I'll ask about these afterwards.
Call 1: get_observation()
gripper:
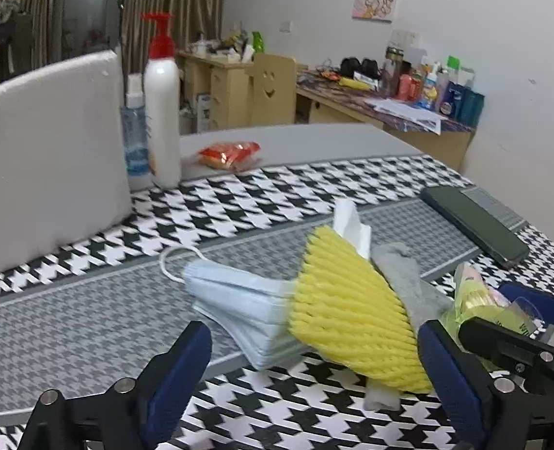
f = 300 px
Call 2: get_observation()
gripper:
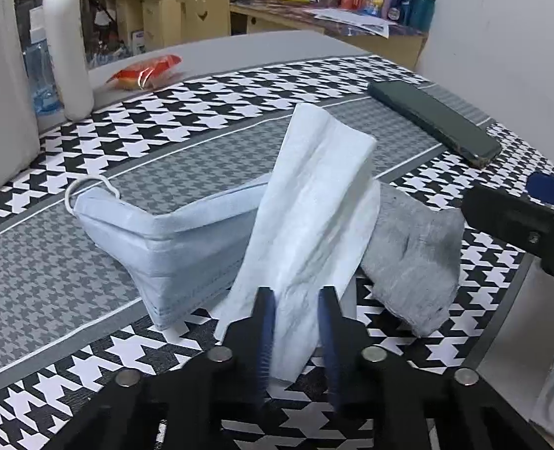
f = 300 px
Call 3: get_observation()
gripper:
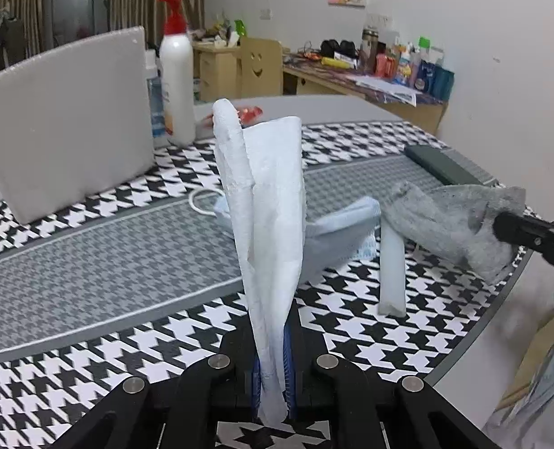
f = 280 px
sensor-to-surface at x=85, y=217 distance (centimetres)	22.0
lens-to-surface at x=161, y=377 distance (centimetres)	12.8
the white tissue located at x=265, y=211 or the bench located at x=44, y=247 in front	white tissue
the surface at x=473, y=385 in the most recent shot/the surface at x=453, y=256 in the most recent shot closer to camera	surface at x=473, y=385 in the most recent shot
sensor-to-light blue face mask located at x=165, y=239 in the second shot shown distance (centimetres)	9.7
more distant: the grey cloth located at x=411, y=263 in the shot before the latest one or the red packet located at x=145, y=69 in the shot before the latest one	red packet
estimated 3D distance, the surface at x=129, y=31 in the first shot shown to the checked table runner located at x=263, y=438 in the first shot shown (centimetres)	377.5
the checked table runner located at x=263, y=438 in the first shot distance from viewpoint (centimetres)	13.1
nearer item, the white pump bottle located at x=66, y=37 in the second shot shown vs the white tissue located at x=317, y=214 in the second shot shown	white tissue
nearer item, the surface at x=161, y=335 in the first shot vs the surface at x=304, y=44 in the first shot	surface at x=161, y=335 in the first shot
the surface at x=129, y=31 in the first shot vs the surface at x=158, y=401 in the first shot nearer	surface at x=158, y=401 in the first shot
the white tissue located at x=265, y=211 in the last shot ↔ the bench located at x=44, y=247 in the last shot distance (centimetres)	22.5
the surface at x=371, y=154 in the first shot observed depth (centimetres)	47.6
